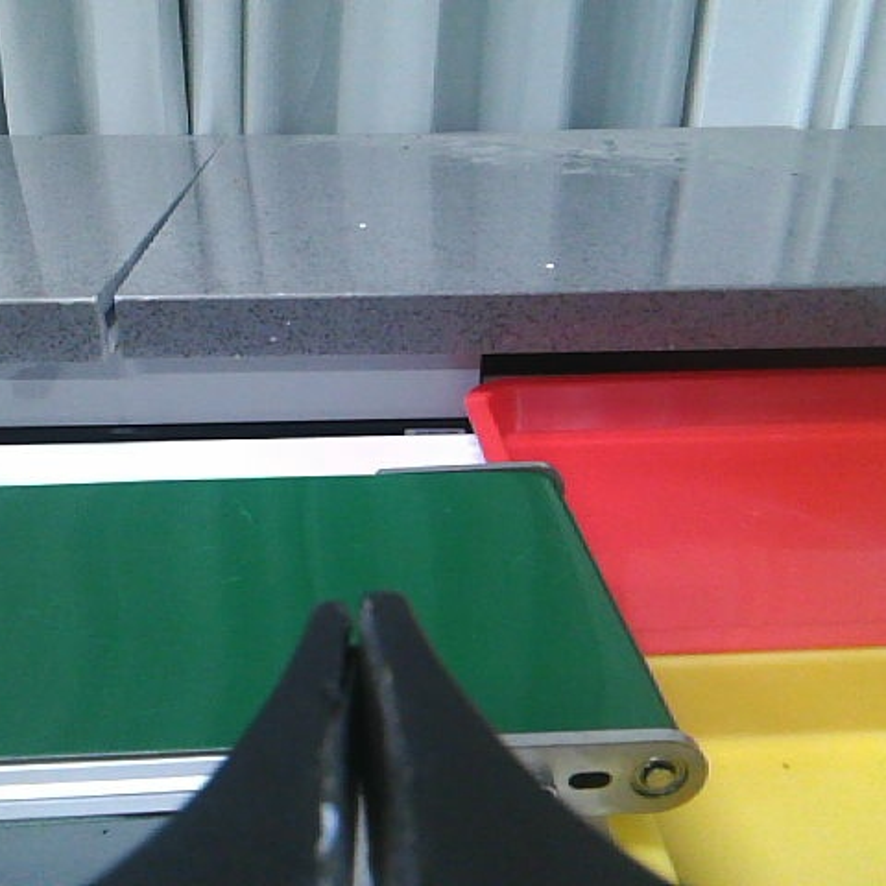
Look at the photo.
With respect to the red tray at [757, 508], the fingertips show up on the left side of the frame.
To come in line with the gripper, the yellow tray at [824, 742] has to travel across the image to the left.
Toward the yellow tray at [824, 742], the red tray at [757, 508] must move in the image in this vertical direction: down.
